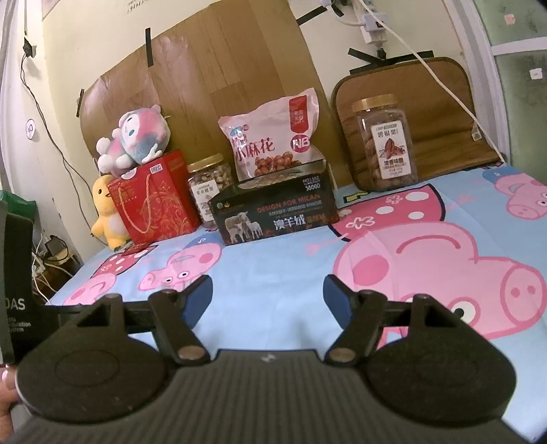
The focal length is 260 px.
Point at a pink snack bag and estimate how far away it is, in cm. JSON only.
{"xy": [273, 136], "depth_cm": 51.9}
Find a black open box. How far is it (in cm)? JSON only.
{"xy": [275, 213], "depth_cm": 38.6}
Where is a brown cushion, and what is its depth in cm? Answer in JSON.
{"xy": [434, 109], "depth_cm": 44.5}
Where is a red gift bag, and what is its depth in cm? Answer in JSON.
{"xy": [156, 202], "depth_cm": 55.7}
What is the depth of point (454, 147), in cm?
45.7
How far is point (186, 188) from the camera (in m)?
0.588
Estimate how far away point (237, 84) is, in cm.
53.8
